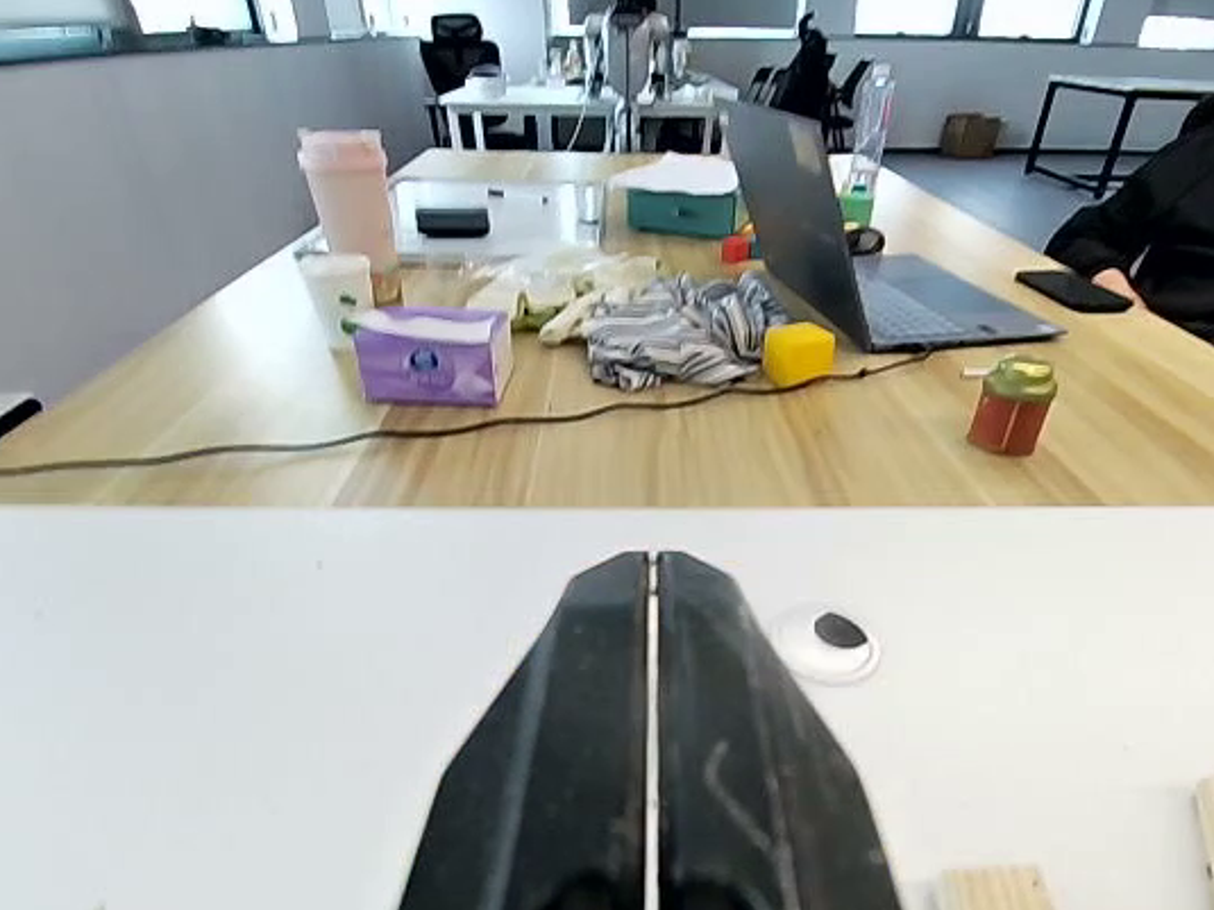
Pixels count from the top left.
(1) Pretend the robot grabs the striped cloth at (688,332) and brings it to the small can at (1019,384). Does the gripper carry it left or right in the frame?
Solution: right
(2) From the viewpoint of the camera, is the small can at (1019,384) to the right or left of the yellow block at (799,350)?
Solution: right
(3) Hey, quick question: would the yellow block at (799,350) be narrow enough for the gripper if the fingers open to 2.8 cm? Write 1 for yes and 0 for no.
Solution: 0
